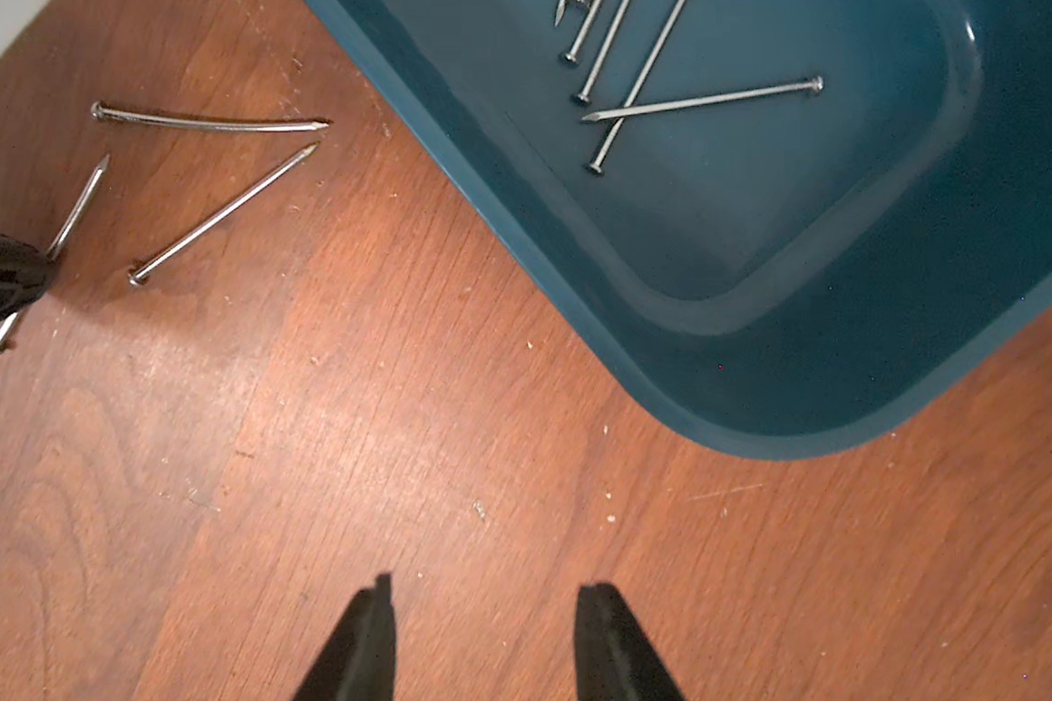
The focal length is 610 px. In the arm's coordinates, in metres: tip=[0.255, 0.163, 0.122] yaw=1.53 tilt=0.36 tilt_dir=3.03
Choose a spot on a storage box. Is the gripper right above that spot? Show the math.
Storage box: at (920, 270)
Going straight down, the gripper lands at: (494, 409)
Error right in the image ≈ 0.114 m
Error up in the image ≈ 0.048 m
Image right, in the arm's axes = (cos(yaw), sin(yaw)) = (cos(1.53), sin(1.53)) = (0.041, 0.999)
Image up, in the arm's axes = (-sin(yaw), cos(yaw)) = (-0.999, 0.041)
Move = error right * image right + error up * image up = 0.114 * (0.041, 0.999) + 0.048 * (-0.999, 0.041) = (-0.043, 0.116) m
New position = tip + move = (0.255, 0.163) + (-0.043, 0.116) = (0.212, 0.279) m
Length of the move = sqrt((-0.043)^2 + 0.116^2) = 0.124 m
Lined up (within 0.02 m)? 0.124 >= 0.02, so no
